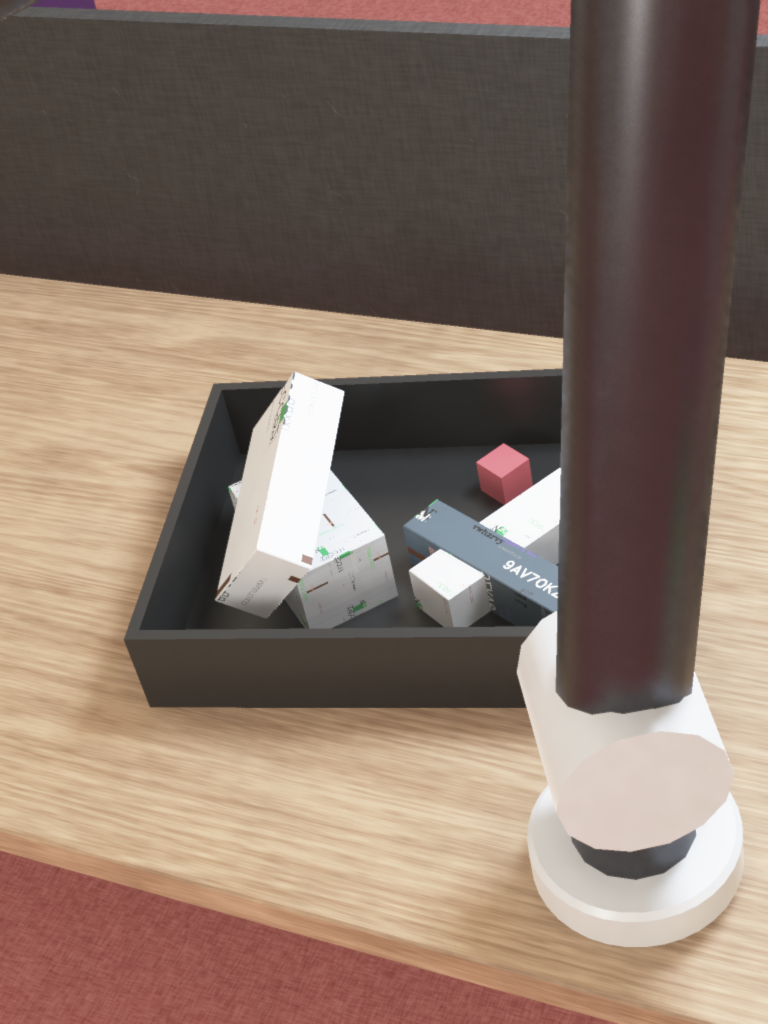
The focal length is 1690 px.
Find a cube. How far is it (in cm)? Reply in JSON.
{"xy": [504, 474], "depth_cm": 136.2}
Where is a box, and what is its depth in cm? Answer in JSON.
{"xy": [281, 497], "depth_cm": 124.6}
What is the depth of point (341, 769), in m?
1.21
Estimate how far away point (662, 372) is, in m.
0.80
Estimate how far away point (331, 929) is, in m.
1.12
